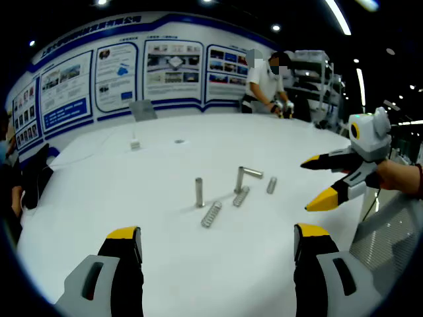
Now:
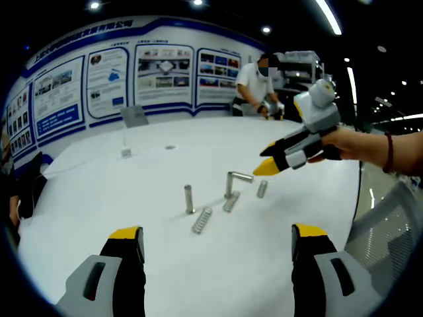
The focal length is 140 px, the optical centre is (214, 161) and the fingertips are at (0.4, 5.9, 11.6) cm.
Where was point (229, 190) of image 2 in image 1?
[239, 185]
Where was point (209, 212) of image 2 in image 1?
[219, 206]
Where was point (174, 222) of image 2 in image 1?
[183, 216]
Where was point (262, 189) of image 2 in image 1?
[272, 185]
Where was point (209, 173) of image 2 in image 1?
[219, 167]
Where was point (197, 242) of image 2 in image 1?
[205, 236]
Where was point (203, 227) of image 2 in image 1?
[212, 221]
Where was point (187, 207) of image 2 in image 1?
[197, 201]
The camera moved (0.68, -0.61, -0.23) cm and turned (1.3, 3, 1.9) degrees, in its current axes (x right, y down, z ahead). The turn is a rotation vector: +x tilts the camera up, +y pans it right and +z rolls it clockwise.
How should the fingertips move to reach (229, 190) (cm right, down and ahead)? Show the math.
Same point in image 1: (239, 185)
Lens distortion: small
Without the rotation = (239, 185) rotated by (-1.3, -3, -1.9) degrees = (232, 187)
Shift in x = 232 − 229 = 3 px, too small to triangulate
Estimated depth ≈ 27.5 cm
Right of the camera = (x − centre x) × depth ÷ focal length = (229 − 214) × 27.5 ÷ 140 = 2.9 cm
Down from the camera = (y − centre y) × depth ÷ focal length = (190 − 161) × 27.5 ÷ 140 = 5.7 cm
From the fingertips = (right, down, depth) − fingertips = (2.9, 5.7, 27.5) − (0.4, 5.9, 11.6) = (2.5, -0.2, 15.9) cm
Between the fingers? no
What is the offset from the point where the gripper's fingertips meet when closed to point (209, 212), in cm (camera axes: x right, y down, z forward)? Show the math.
Same point in image 1: (219, 206)
Lens distortion: small
Without the rotation = (219, 206) rotated by (-1.3, -3, -1.9) degrees = (213, 209)
Shift in x = 213 − 209 = 4 px, too small to triangulate
Estimated depth ≈ 23.8 cm
Right of the camera ≈ -0.9 cm
Down from the camera ≈ 9.0 cm
From the fingertips = (right, down, depth) − fingertips = (-0.9, 9.0, 23.8) − (0.4, 5.9, 11.6) = (-1.3, 3.1, 12.2) cm
Between the fingers? no
